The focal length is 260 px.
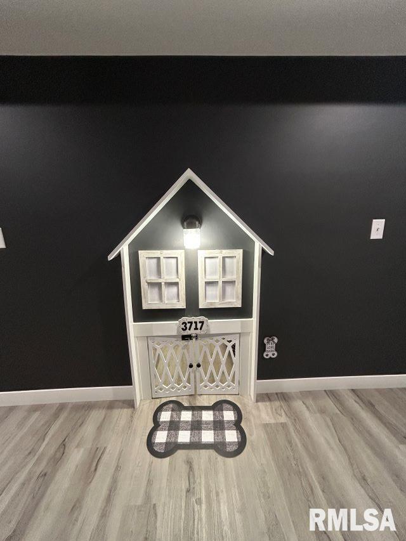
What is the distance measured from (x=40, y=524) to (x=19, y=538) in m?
0.08

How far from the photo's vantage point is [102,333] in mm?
1902

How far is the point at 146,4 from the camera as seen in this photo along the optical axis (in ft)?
3.62

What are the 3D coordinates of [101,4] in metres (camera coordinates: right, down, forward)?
(-0.43, -1.13, 1.10)

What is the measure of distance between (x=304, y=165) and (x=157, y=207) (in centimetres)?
99

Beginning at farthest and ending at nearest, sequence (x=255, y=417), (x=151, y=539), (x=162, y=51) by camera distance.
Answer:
1. (x=255, y=417)
2. (x=162, y=51)
3. (x=151, y=539)

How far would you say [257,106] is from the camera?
158 centimetres

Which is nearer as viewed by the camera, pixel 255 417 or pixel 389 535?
pixel 389 535

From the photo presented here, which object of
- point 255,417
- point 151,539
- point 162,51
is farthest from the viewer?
point 255,417

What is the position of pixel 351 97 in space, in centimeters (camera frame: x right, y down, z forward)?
(91, -107, 160)

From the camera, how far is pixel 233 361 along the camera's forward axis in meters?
1.93

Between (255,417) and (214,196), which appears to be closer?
(214,196)

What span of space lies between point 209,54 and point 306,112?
67 centimetres

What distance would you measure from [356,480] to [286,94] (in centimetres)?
224

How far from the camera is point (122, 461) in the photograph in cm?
154

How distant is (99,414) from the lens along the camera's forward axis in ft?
6.18

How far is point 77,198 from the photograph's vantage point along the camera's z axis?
66.2 inches

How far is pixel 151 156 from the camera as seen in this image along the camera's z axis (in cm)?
162

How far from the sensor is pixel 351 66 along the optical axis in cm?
156

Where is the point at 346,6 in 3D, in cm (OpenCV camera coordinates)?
(63, -116, 115)

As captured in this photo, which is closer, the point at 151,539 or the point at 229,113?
the point at 151,539

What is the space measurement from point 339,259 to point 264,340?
81 centimetres

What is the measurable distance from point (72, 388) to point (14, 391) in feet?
1.41
